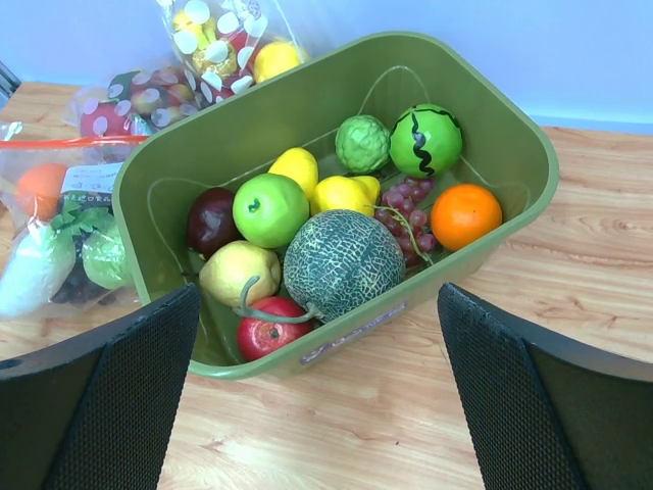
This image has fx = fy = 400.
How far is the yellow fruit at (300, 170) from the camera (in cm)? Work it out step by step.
Real span ≈ 5.6 cm
Endpoints: (280, 156), (316, 181)
Span in pixels = √((316 - 280)² + (181 - 156)²) = 44 px
Depth = focal length · real span / span in pixels = 400 · 5.6 / 44 = 50.9 cm
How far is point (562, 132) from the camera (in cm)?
55.3
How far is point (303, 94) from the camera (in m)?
0.46
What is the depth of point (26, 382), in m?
0.06
